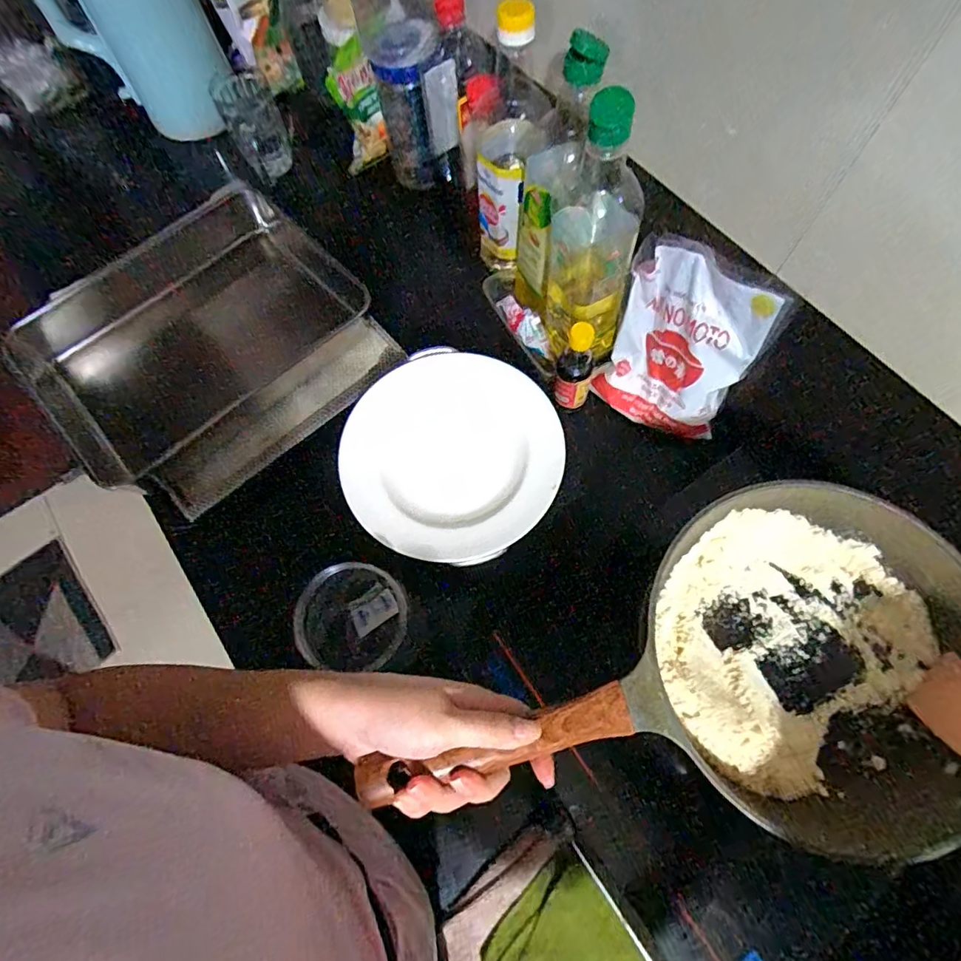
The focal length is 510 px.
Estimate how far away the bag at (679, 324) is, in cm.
53.9
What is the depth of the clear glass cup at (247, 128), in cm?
76.3
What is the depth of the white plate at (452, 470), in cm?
50.0
